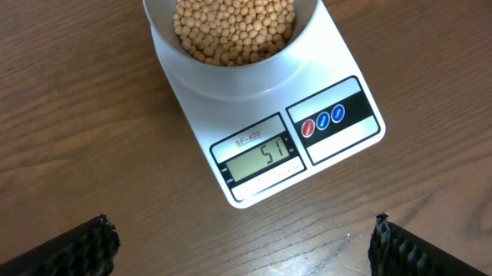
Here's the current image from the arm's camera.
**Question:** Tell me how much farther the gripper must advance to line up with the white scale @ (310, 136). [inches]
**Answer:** Roughly 6 in ahead of the tips.

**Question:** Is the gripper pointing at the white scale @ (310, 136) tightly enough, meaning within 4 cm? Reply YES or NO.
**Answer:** NO

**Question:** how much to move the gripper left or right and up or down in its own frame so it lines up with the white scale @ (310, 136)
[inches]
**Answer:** It's 2 in right and 1 in down in the gripper's frame.

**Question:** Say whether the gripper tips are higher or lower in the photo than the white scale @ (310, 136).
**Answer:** In the photo, the gripper tips appear lower than the white scale @ (310, 136).

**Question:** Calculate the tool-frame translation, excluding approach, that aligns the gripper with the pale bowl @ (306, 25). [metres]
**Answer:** In the gripper's own frame, pointing the fingers straight at the pale bowl @ (306, 25) calls for a shift of 0.04 m right and 0.06 m up.

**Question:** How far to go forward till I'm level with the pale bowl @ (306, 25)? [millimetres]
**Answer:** Looks like 123 mm.

